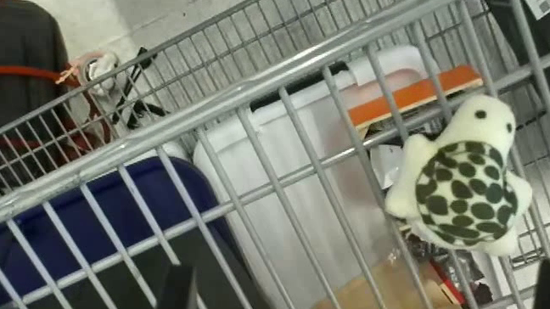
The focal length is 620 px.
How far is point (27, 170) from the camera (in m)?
1.00
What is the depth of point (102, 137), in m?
1.02
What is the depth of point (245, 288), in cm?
74.0
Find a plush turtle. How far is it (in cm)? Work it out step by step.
Pixel: (464, 188)
Opposite edges: (442, 247), (490, 95)
Size in pixels = sqrt((490 - 442)^2 + (247 - 95)^2) = 159 px
Actual size: about 6.8 cm
Distance = focal length * actual size / size in pixels = 620 * 6.8 / 159 = 26.5 cm
